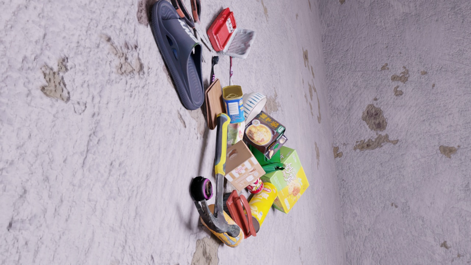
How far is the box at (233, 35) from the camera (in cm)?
109.1
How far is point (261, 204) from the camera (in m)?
1.044
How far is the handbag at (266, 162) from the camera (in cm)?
115.7
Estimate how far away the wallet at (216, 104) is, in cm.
93.8
